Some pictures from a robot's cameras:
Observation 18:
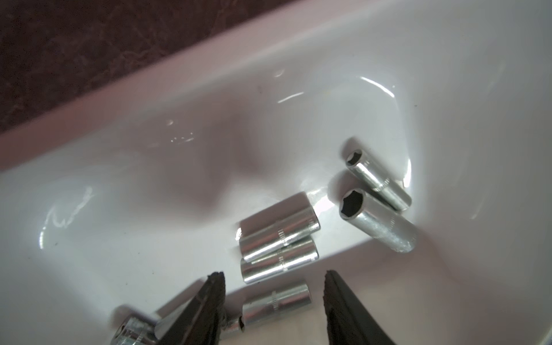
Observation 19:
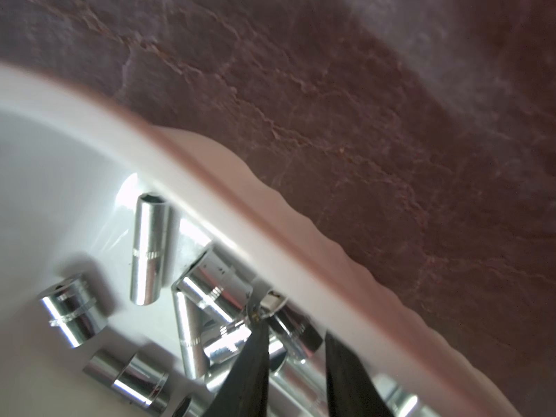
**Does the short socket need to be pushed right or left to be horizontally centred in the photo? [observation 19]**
Right.

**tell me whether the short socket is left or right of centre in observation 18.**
Right.

